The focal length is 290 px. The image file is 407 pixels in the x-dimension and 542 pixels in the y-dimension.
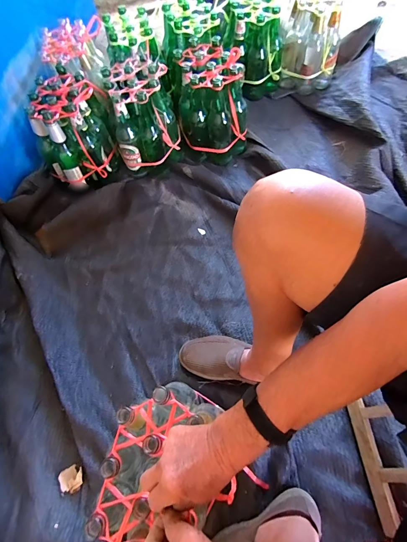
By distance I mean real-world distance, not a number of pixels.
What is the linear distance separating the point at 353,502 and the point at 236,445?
17.46 inches

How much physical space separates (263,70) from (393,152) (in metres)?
0.536

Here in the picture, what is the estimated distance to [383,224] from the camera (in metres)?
0.305

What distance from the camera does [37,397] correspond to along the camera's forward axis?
2.286 feet

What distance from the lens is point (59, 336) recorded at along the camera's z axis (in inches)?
29.68

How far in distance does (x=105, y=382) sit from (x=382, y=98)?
4.508 feet

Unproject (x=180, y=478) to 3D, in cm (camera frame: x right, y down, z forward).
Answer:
(-2.8, 25.2, 35.2)

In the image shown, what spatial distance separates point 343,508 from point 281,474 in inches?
5.67

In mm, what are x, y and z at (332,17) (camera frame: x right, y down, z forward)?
(428, -839, 962)

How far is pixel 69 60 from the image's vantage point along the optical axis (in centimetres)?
92.0

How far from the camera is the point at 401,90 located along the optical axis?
110.1 cm

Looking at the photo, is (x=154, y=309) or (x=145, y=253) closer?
(x=154, y=309)

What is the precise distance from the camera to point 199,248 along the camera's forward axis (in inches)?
34.08

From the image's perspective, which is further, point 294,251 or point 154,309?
point 154,309

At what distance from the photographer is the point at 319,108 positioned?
1067 millimetres

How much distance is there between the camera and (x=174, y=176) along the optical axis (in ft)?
3.204

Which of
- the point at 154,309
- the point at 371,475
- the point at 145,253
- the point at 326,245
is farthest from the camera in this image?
the point at 145,253

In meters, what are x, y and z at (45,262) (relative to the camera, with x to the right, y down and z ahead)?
(-0.459, -0.026, 0.842)

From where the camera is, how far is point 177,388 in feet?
1.807

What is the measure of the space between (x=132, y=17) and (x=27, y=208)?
0.723m

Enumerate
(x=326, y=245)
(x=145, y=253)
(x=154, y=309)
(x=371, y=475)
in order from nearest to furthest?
(x=326, y=245)
(x=371, y=475)
(x=154, y=309)
(x=145, y=253)

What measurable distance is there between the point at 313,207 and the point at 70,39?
41.59 inches

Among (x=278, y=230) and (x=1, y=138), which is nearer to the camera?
(x=278, y=230)
